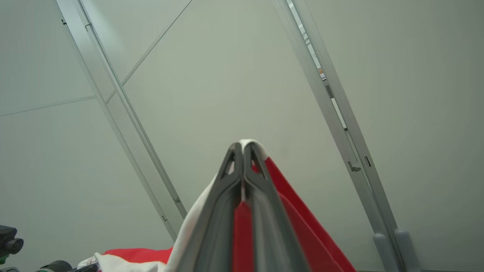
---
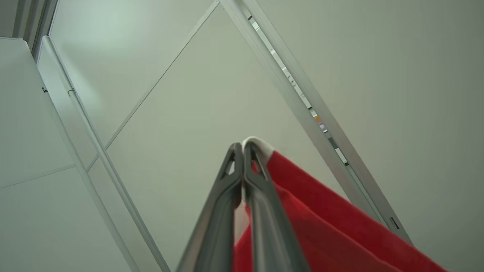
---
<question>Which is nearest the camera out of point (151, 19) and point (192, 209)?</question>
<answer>point (151, 19)</answer>
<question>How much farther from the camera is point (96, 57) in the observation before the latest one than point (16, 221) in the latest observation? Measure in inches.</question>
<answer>12.5</answer>
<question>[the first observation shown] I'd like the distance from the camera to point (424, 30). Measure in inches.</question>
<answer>16.6</answer>
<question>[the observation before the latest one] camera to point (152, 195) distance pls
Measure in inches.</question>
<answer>43.8</answer>
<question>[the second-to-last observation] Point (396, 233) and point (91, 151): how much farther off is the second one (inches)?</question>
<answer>13.2</answer>
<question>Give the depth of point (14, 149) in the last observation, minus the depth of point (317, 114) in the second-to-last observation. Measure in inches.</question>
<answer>6.5</answer>
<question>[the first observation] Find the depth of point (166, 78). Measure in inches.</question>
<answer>34.8</answer>
